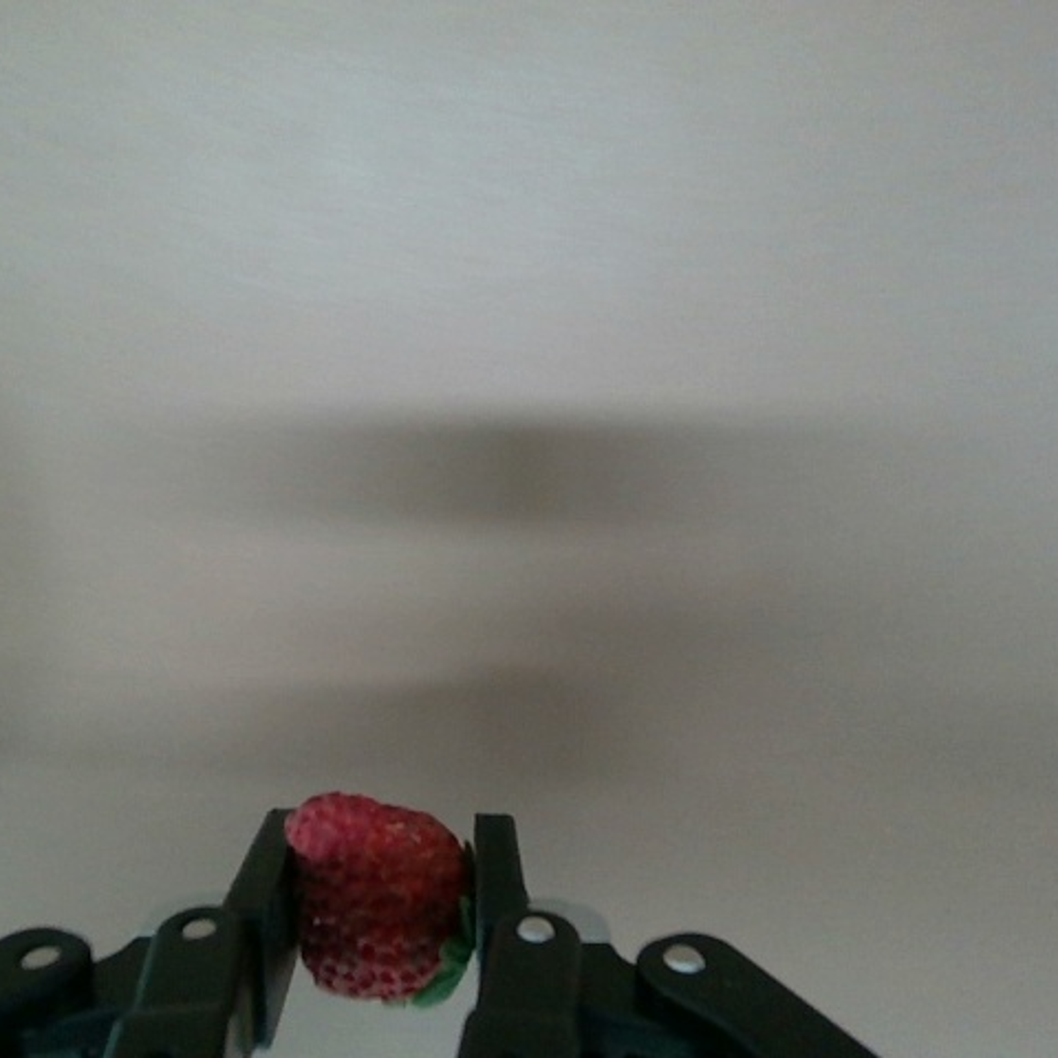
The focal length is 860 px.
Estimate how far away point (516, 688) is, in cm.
26.2
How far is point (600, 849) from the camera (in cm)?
27.5
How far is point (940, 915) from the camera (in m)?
0.28
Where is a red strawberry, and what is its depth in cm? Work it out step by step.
Location: (382, 869)
Edges: (379, 803), (379, 997)
Span in pixels = 997 − 803 = 194 px
Physical span ≈ 3.1 cm
Depth = focal length × physical span / span in pixels = 860 × 3.1 / 194 = 13.7 cm
